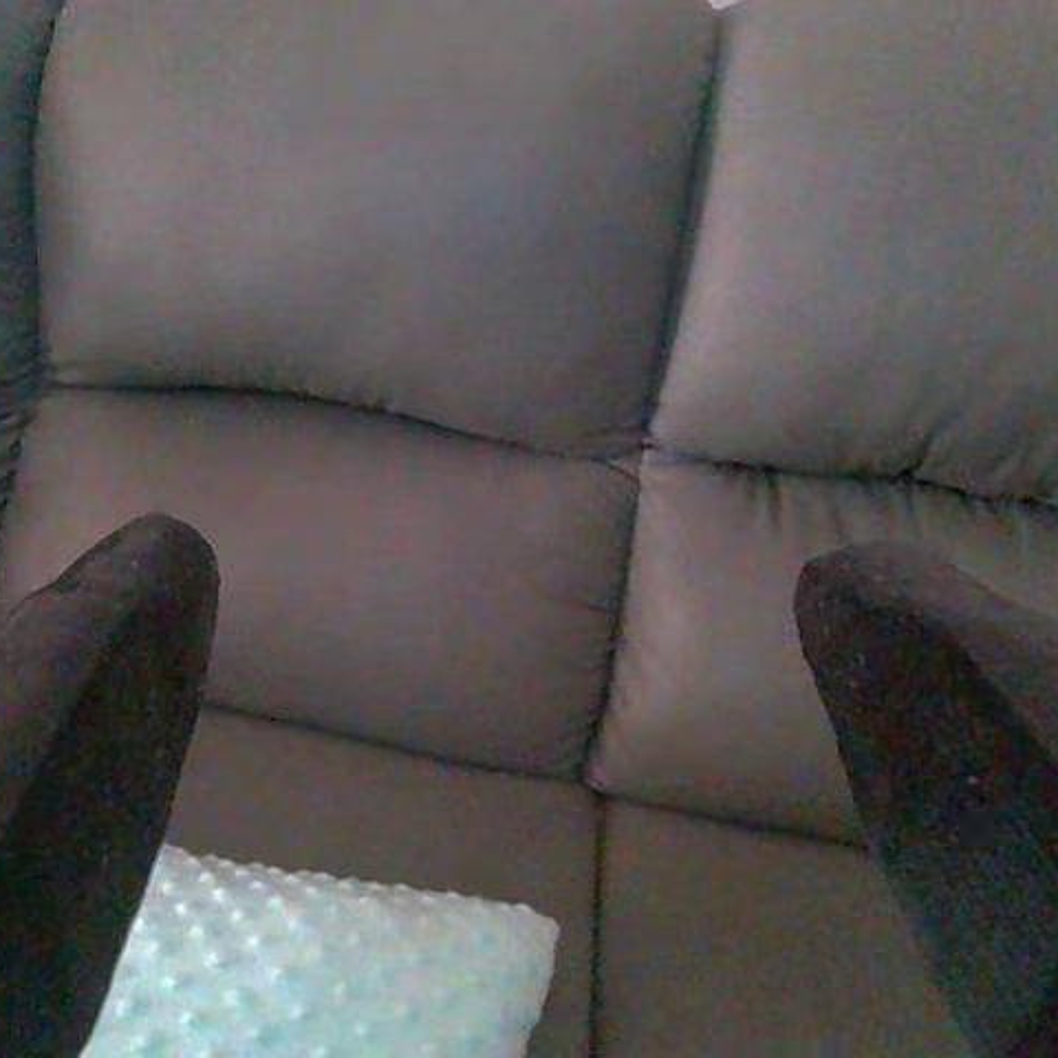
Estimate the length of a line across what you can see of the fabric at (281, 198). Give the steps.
Physical size ~ 49.4 cm
Opposite edges: (41, 179), (678, 230)
Size in the image = sqrt((678 - 41)**2 + (230 - 179)**2) = 639 px
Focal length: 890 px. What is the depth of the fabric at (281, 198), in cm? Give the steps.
Depth = focal length * physical size / size in the image = 890 * 49.4 / 639 = 68.8 cm
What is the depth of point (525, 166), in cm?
61.7
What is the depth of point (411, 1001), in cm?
39.0
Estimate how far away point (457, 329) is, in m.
0.66
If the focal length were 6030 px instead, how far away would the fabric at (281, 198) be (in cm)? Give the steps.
Depth = focal length * physical size / size in the image = 6030 * 49.4 / 639 = 466.2 cm
